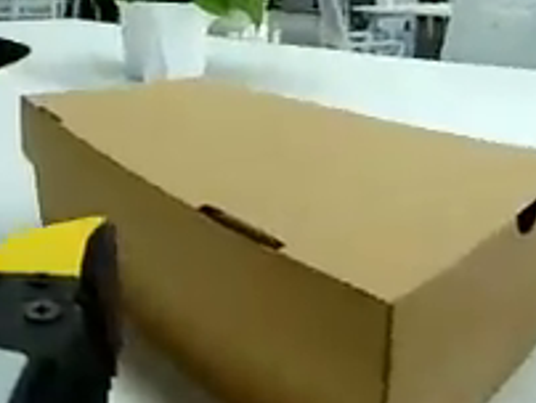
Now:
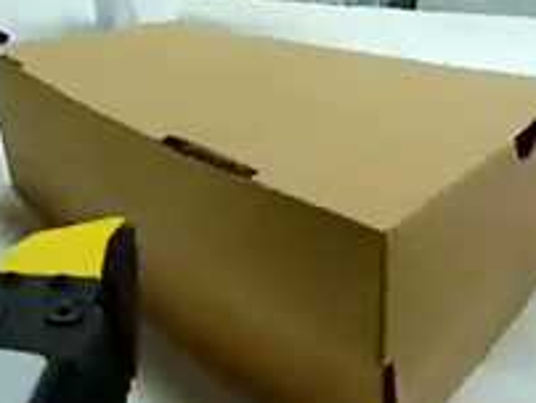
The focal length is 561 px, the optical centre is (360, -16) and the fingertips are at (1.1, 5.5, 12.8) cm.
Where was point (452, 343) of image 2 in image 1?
[451, 390]
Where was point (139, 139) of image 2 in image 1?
[174, 204]
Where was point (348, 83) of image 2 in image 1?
[367, 152]
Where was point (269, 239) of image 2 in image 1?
[285, 299]
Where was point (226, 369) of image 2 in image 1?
out of view
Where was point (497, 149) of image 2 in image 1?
[500, 226]
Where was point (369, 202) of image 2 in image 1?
[379, 272]
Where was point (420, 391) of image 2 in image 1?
out of view
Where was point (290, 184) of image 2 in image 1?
[311, 255]
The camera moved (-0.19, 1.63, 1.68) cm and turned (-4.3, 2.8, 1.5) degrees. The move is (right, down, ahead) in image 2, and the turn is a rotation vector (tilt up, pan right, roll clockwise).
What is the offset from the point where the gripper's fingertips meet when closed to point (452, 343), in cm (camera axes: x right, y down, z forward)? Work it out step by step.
Same point in image 1: (451, 390)
Lens distortion: too large to triangulate
Estimated depth ≈ 14.6 cm
Right of the camera ≈ 2.8 cm
Down from the camera ≈ 11.2 cm
Offset = (right, down, depth) - fingertips = (2.8, 11.2, 14.6) - (1.1, 5.5, 12.8) = (1.7, 5.7, 1.8) cm
Between the fingers? no
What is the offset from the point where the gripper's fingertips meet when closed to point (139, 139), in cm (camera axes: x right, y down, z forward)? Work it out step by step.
Same point in image 1: (174, 204)
Lens distortion: too large to triangulate
Estimated depth ≈ 16.9 cm
Right of the camera ≈ -7.3 cm
Down from the camera ≈ 5.1 cm
Offset = (right, down, depth) - fingertips = (-7.3, 5.1, 16.9) - (1.1, 5.5, 12.8) = (-8.4, -0.4, 4.1) cm
Between the fingers? no
